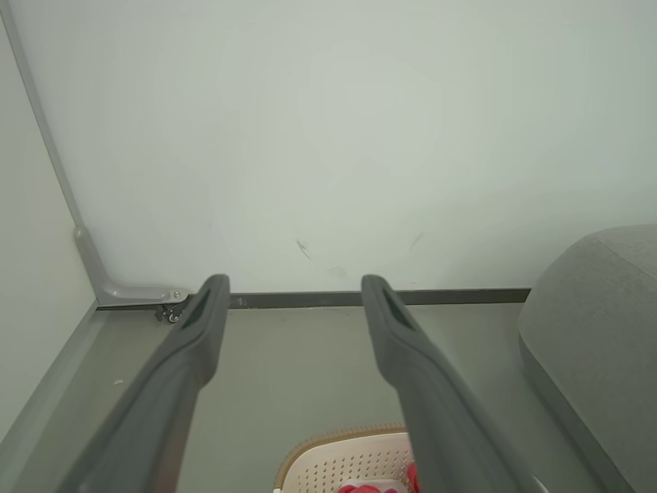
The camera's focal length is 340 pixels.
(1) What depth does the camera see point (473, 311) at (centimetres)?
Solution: 91.6
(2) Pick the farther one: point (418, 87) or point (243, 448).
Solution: point (418, 87)
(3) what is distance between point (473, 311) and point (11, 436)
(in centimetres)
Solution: 102.7
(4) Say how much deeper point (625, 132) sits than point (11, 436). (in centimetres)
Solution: 25.3
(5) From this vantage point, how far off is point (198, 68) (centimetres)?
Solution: 60.3
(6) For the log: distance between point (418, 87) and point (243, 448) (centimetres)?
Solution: 74.4
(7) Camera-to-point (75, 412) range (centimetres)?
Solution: 58.2
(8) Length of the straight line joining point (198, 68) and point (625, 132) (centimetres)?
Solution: 88.8
